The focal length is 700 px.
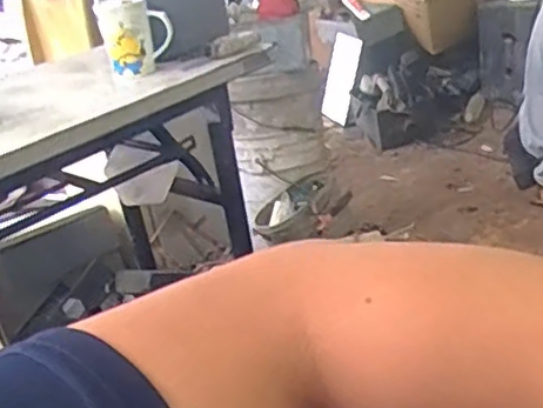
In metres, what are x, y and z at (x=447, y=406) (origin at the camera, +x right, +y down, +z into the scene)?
(0.061, 0.071, 0.242)

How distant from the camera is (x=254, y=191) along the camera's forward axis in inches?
68.40

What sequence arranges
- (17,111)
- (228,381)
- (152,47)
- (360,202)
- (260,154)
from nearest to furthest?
(228,381) → (17,111) → (152,47) → (260,154) → (360,202)

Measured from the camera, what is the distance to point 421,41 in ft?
9.079

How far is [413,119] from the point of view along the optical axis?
2.571 metres

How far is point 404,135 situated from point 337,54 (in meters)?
0.458

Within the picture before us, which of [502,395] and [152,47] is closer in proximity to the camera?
[502,395]

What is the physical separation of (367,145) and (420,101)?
0.856ft

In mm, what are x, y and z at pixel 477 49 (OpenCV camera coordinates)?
(800, -597, 2710)

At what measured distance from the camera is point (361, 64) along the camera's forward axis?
2.728 m

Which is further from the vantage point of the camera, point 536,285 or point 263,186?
point 263,186

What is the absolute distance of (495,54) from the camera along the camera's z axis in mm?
2643

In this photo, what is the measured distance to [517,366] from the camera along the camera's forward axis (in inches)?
9.11

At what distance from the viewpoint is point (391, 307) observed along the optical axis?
234 mm

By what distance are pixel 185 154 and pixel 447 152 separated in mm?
1434

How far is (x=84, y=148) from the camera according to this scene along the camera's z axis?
1.022m

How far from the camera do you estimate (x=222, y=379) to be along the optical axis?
0.223m

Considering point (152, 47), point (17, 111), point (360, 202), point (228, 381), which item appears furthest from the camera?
point (360, 202)

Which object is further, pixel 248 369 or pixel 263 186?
pixel 263 186

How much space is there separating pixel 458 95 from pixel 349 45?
472mm

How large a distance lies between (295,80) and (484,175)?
83.1 cm

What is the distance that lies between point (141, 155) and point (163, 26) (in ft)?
0.708

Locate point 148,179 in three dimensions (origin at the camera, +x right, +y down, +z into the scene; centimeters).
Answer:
(-21.8, -4.4, 125.5)
